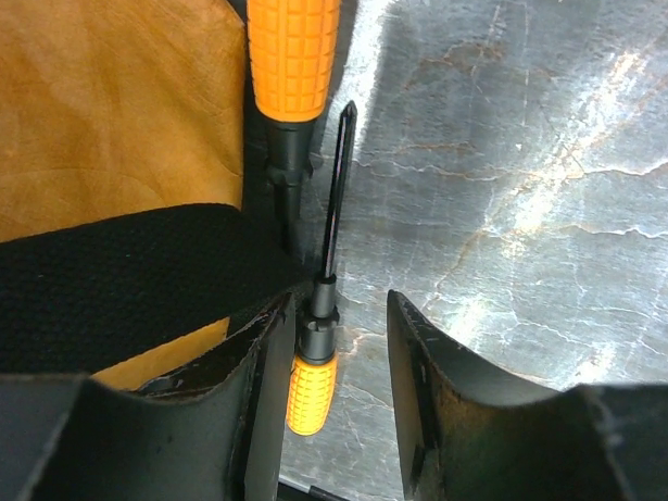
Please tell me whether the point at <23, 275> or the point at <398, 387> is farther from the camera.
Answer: The point at <398, 387>
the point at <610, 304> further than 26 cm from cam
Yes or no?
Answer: No
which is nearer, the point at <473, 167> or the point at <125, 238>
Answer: The point at <125, 238>
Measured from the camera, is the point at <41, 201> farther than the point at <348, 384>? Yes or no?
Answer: No
